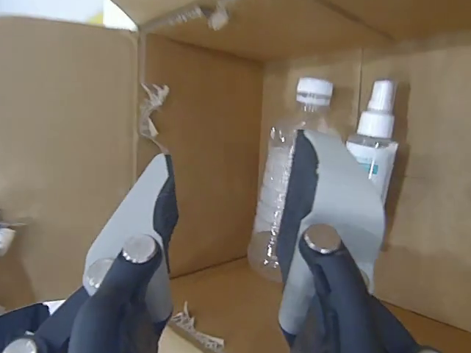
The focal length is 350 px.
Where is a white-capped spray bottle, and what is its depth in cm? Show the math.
Location: (372, 145)
Edges: (355, 133), (397, 143)
Size in the image = √((397 − 355)² + (143 − 133)²) = 43 px
Physical size ≈ 3.5 cm
Distance = focal length × physical size ÷ size in the image = 350 × 3.5 ÷ 43 = 28.5 cm
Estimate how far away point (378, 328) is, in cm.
6.8
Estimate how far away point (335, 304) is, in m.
0.070
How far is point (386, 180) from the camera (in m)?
0.278
